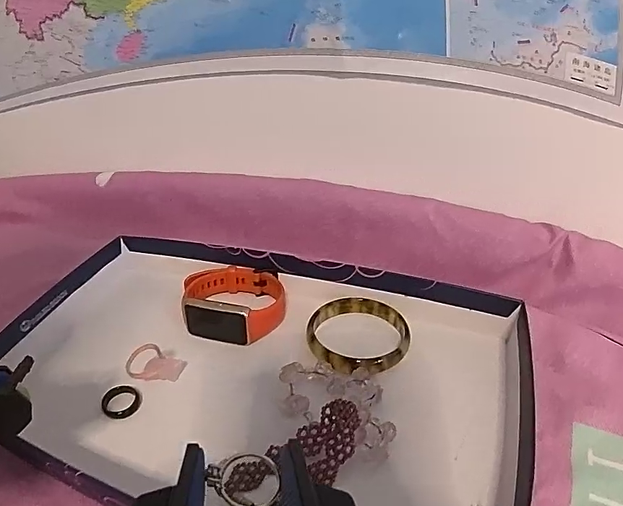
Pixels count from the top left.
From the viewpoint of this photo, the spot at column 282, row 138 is 37.2 centimetres away.
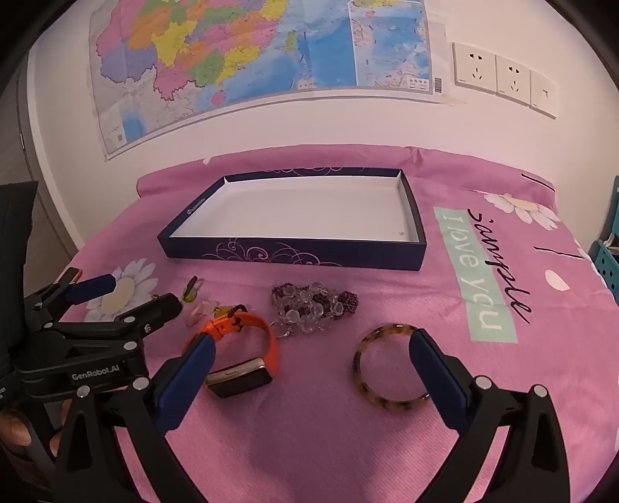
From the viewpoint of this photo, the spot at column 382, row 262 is 20.5 centimetres away.
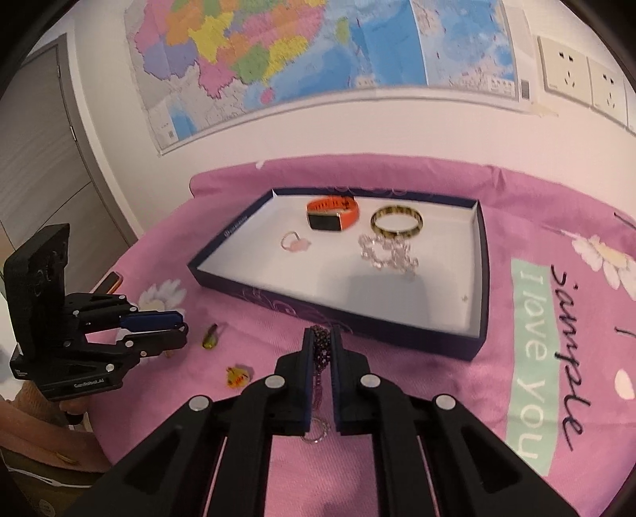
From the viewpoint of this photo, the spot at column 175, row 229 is 43.0 centimetres away.
